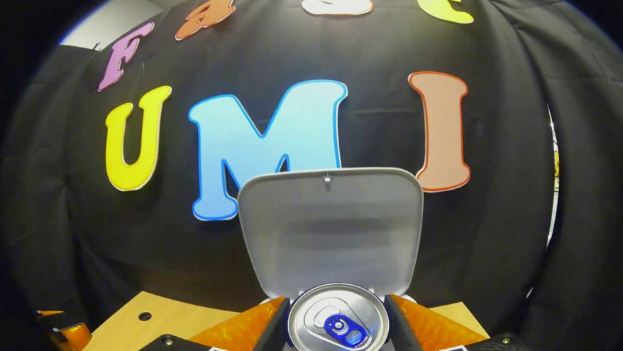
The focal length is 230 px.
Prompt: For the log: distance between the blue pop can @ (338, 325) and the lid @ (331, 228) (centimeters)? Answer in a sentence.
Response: From the blue pop can @ (338, 325) to the lid @ (331, 228) it is 13.6 centimeters.

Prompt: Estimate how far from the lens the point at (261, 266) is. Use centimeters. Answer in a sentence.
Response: Judging by eye, the point at (261, 266) is 25.4 centimeters from the camera.

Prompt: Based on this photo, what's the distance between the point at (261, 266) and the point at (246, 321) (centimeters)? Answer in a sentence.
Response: The segment joining the point at (261, 266) and the point at (246, 321) has a length of 16.5 centimeters.

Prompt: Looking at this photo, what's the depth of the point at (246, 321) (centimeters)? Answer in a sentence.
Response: The point at (246, 321) lies at roughly 9.5 centimeters from the camera.

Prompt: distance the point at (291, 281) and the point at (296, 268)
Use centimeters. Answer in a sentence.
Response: The estimated distance from the point at (296, 268) to the point at (291, 281) is 2.6 centimeters.

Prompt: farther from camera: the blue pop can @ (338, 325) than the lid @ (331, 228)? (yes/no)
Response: no

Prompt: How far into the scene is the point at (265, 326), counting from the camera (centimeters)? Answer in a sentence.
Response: The point at (265, 326) sits 9.1 centimeters from the camera.

